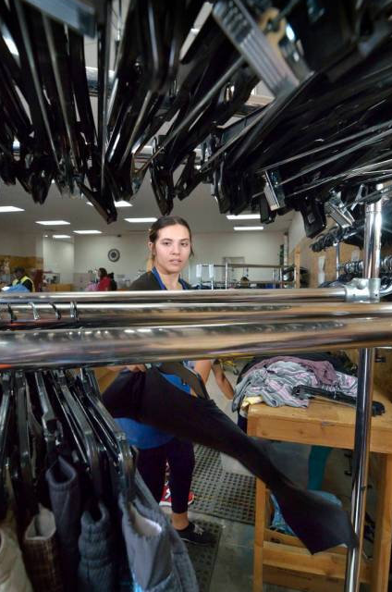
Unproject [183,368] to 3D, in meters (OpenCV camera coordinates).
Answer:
(-0.03, 0.15, 0.65)

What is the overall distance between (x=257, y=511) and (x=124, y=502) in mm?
1055

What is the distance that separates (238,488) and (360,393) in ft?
5.47

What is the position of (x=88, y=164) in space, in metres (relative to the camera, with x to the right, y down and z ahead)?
(-0.22, -0.27, 0.63)

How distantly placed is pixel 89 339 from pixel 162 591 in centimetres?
28

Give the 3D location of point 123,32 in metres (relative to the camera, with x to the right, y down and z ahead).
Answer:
(-0.07, -0.24, 0.28)

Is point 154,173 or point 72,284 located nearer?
point 154,173

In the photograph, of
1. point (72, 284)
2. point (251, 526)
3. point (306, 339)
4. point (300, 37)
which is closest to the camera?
point (300, 37)

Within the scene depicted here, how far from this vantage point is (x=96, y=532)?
372 mm

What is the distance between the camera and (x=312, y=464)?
1.64 meters

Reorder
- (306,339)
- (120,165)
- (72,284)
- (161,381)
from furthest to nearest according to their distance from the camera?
(72,284) → (161,381) → (120,165) → (306,339)

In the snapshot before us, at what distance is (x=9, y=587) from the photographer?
0.30 metres

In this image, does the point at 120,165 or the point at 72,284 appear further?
the point at 72,284

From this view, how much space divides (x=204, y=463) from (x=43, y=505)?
2.14 meters

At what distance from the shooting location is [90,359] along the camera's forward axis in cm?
33

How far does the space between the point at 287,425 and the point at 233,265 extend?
2851mm

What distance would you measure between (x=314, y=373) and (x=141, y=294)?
4.03 feet

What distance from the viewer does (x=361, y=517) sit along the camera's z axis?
0.77m

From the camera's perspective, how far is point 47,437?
1.65 ft

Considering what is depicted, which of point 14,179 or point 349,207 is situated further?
point 349,207

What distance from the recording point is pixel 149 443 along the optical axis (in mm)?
1290

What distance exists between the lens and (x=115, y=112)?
0.45 m

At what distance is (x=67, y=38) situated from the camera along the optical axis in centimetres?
33
